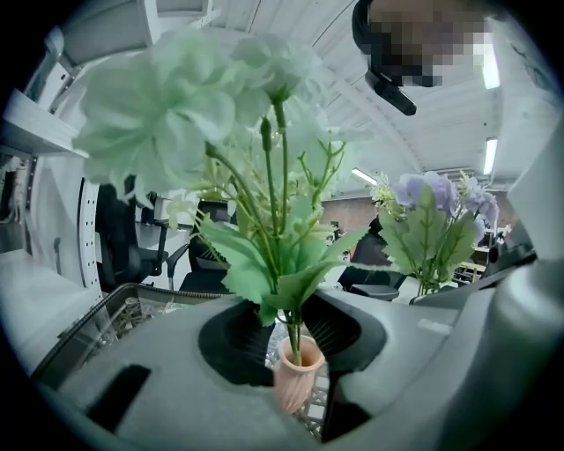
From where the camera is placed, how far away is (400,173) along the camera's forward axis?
2.604 meters

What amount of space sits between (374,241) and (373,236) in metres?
0.056

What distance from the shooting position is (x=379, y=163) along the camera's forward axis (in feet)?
8.427

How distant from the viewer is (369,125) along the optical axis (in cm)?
169.3

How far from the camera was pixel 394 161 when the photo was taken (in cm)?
231.9

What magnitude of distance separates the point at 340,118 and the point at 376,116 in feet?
1.957

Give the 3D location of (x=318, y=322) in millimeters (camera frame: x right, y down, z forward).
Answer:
(27, 76, 86)

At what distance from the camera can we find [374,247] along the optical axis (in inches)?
33.41

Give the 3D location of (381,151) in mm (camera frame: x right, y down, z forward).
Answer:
(2036, -1499, 2191)

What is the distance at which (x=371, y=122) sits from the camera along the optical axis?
5.430ft

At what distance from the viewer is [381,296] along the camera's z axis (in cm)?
37.1

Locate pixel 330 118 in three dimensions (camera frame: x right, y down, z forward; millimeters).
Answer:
(790, -1739, 1781)

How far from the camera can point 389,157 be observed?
2.248 m

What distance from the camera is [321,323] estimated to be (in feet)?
0.274
